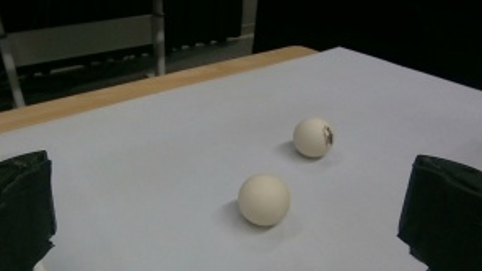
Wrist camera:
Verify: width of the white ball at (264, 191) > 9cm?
no
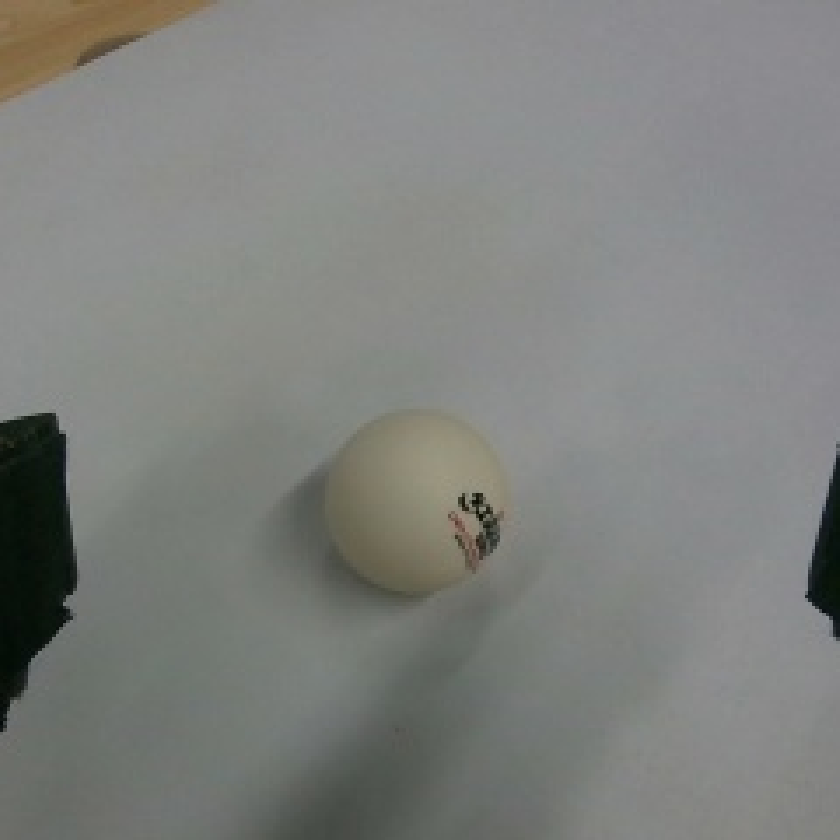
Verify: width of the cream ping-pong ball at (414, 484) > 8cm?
no
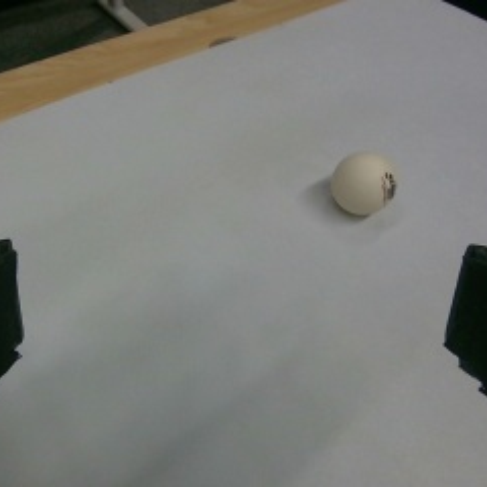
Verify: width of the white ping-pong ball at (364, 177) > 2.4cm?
yes
